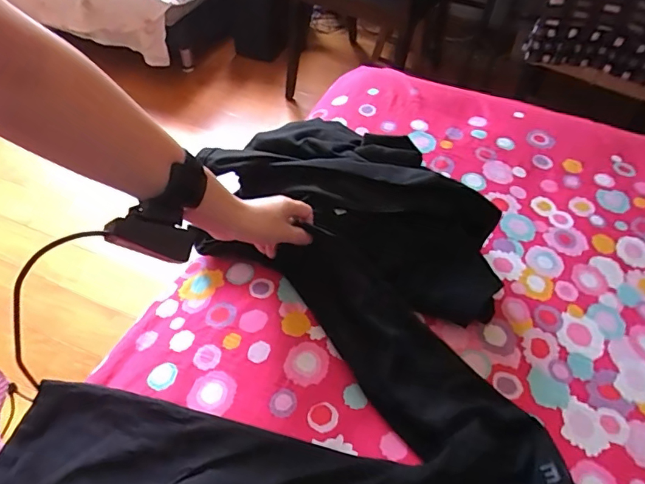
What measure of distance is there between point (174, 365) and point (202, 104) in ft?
4.933

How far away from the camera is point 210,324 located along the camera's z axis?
542 mm

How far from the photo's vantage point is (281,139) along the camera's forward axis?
64.4cm

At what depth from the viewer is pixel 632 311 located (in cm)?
59.6

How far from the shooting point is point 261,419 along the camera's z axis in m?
0.473

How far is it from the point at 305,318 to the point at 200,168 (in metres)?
0.223

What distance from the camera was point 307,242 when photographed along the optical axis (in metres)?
0.548

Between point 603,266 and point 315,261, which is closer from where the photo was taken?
point 315,261

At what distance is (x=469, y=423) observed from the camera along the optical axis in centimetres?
45.8

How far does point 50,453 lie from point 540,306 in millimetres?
568

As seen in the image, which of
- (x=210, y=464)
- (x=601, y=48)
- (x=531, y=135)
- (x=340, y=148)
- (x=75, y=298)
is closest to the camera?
(x=210, y=464)

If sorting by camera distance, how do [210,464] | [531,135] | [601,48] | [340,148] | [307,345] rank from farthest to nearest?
[601,48]
[531,135]
[340,148]
[307,345]
[210,464]

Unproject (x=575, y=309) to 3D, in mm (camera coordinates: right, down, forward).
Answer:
(318, 85, 589)

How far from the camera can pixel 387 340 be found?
506 millimetres

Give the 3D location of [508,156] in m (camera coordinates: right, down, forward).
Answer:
(0.307, -0.141, 0.773)

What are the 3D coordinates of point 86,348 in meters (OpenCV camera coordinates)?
(-0.605, 0.273, 1.197)

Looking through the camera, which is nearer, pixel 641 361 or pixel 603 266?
pixel 641 361

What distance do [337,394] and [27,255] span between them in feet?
4.148

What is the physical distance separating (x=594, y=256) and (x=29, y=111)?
67.1 centimetres

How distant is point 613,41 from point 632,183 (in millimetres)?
855

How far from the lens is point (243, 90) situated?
1899mm

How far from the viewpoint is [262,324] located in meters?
0.543

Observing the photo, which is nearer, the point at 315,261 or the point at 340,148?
the point at 315,261
